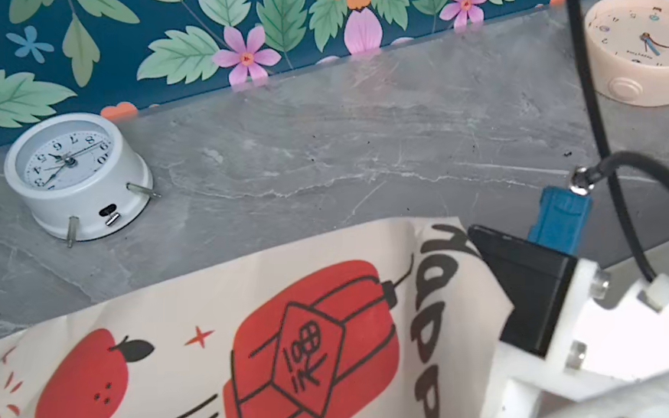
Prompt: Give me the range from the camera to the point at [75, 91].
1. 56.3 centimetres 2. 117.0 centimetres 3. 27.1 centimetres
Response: 1. 56.3 centimetres

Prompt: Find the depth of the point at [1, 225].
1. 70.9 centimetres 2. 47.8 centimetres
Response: 2. 47.8 centimetres

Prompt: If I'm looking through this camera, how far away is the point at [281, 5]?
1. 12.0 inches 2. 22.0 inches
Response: 2. 22.0 inches

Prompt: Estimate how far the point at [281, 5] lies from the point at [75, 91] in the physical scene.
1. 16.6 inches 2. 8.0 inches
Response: 2. 8.0 inches

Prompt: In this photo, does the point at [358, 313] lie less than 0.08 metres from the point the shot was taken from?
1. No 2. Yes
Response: 1. No

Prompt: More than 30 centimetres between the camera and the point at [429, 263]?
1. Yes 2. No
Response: 2. No

